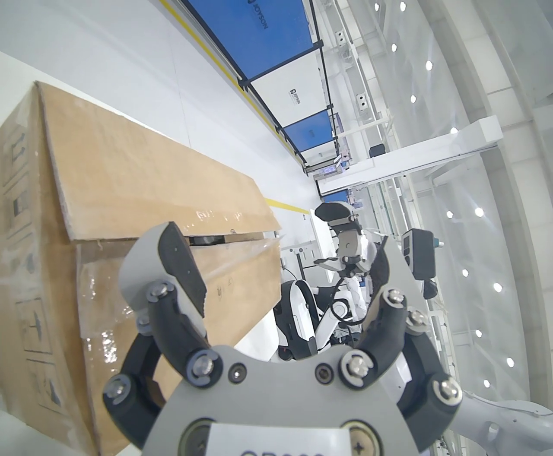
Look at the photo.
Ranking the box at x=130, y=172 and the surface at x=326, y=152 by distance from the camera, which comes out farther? The surface at x=326, y=152 is further.
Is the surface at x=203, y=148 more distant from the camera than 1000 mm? yep
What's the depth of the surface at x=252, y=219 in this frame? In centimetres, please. I'd say 31.7 cm.
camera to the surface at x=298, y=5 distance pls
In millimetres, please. It's roughly 1965 mm from the lens.
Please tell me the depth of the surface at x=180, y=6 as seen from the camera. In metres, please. Estimated at 1.732 m.
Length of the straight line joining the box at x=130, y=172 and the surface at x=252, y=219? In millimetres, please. 183 mm or so.
